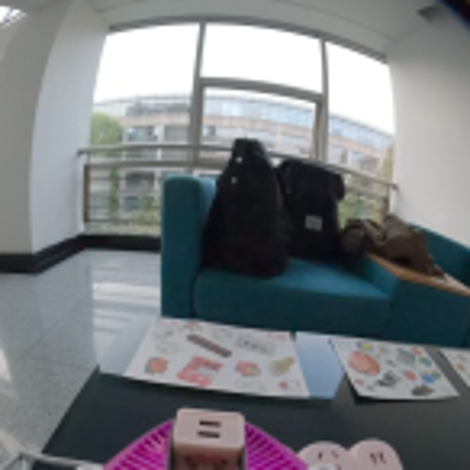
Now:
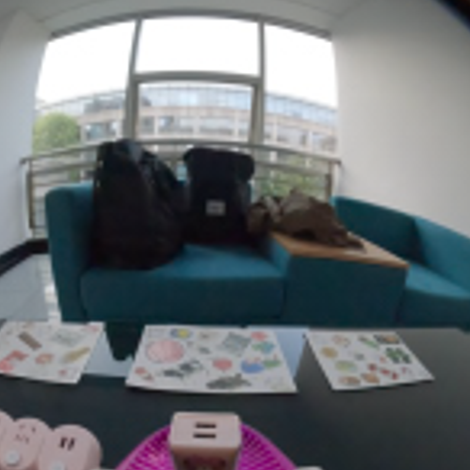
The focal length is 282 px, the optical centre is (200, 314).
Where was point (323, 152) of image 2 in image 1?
[380, 176]
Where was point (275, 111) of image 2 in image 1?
[337, 130]
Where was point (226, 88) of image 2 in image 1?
[291, 102]
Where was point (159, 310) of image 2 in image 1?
[275, 320]
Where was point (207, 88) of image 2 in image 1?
[272, 100]
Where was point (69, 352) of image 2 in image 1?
[271, 361]
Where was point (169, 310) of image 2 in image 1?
[288, 322]
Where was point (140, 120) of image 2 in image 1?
[204, 125]
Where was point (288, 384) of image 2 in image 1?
[451, 391]
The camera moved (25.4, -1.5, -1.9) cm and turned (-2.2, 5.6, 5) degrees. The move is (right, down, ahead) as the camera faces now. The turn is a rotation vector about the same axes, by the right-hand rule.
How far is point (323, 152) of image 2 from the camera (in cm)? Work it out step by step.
Same point in image 1: (380, 176)
Lens distortion: too large to triangulate
Estimated depth ≈ 234.4 cm
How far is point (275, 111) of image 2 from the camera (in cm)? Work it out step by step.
Same point in image 1: (337, 130)
Lens distortion: too large to triangulate
Estimated depth ≈ 218.0 cm
